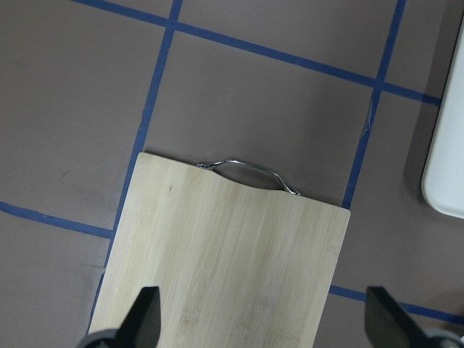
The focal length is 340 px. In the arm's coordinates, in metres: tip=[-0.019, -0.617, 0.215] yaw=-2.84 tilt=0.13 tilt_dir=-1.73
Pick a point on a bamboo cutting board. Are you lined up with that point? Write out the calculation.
Bamboo cutting board: pixel (239, 257)
Where the gripper would land: (235, 229)
Gap right in the image ≈ 0.003 m
Gap up in the image ≈ -0.030 m
Image right, in the arm's axes = (cos(yaw), sin(yaw)) = (cos(-2.84), sin(-2.84)) = (-0.955, -0.297)
Image up, in the arm's axes = (-sin(yaw), cos(yaw)) = (0.297, -0.955)
Move = gap right × image right + gap up × image up = 0.003 × (-0.955, -0.297) + (-0.030) × (0.297, -0.955) = (-0.012, 0.028) m
Goal = tip + move = (-0.019, -0.617) + (-0.012, 0.028) = (-0.031, -0.589) m
Length of the move = √((-0.012)² + 0.028²) = 0.030 m
Lined up (within 0.02 m)? 0.030 ≥ 0.02, so no
